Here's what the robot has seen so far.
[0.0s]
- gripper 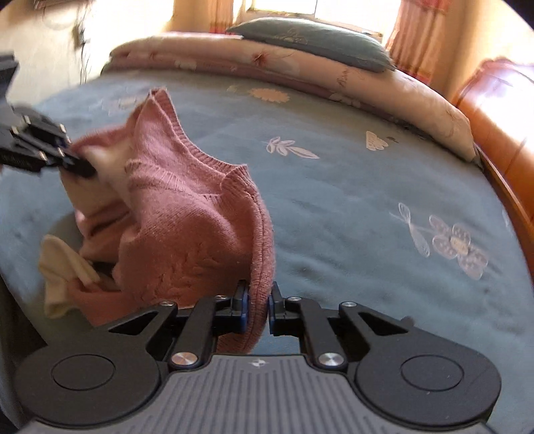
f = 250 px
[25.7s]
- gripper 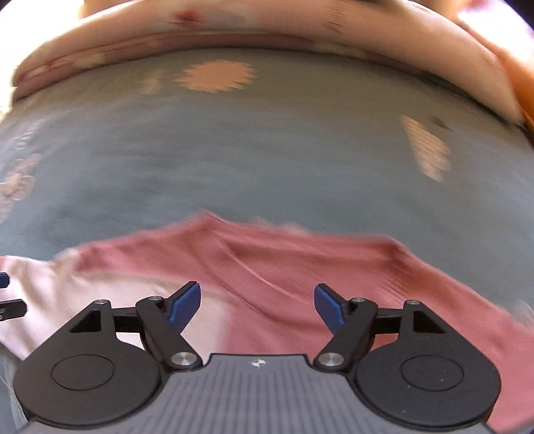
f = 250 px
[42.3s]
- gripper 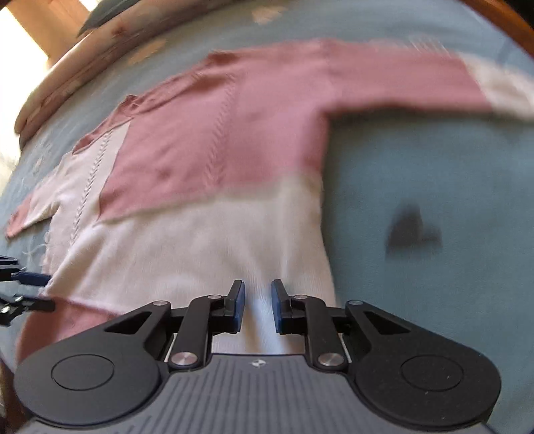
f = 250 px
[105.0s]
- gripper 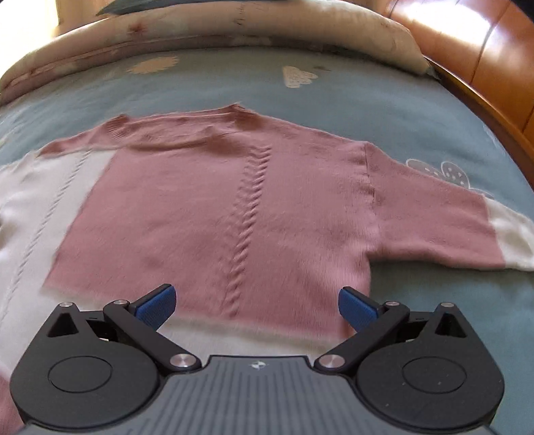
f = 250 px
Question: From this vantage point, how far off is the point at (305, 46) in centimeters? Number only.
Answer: 65.0

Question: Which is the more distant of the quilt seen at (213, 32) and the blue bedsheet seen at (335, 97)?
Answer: quilt

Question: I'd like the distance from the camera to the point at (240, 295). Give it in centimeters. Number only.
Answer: 16.9

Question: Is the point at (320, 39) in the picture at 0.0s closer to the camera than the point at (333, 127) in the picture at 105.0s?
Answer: no

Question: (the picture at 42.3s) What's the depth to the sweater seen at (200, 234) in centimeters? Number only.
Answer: 19.1

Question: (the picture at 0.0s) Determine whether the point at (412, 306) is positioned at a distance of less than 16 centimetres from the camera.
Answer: no

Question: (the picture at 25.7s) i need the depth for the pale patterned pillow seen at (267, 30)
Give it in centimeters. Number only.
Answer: 41.8

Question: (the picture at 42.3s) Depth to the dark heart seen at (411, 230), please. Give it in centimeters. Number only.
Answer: 14.2

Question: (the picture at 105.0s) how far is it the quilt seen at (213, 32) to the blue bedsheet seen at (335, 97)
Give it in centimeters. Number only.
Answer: 48.5

